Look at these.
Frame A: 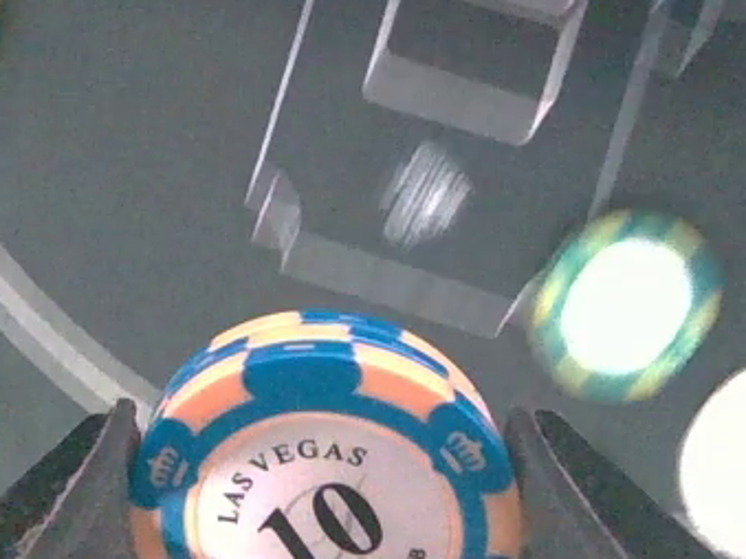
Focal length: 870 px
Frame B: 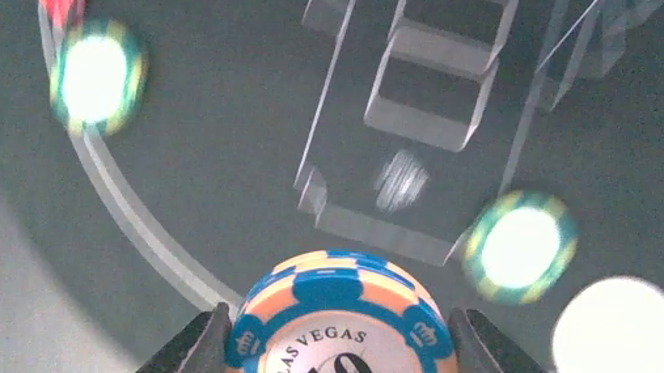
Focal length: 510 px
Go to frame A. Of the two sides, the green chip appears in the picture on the right.
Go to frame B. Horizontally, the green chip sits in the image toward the right.
